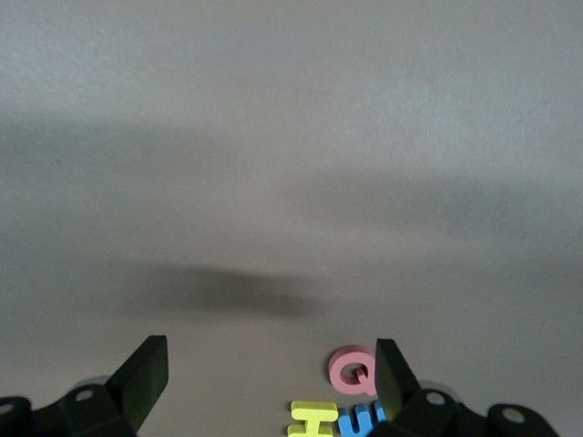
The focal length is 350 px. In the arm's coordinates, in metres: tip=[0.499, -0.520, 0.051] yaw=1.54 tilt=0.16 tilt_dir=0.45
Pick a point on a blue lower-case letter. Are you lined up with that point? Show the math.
Blue lower-case letter: pixel (367, 422)
Where the gripper would land: (270, 299)
Offset right in the picture: about 0.062 m
Offset up in the picture: about -0.093 m
Picture right, in the arm's axes = (cos(yaw), sin(yaw)) = (cos(1.54), sin(1.54)) = (0.031, 1.000)
Picture up, in the arm's axes = (-sin(yaw), cos(yaw)) = (-1.000, 0.031)
Move = offset right * picture right + offset up * picture up = 0.062 * (0.031, 1.000) + (-0.093) * (-1.000, 0.031) = (0.095, 0.059) m
Target = tip + move = (0.499, -0.520) + (0.095, 0.059) = (0.594, -0.461) m
Distance to move = sqrt(0.095^2 + 0.059^2) = 0.112 m
Lined up (within 0.02 m)? 0.112 >= 0.02, so no
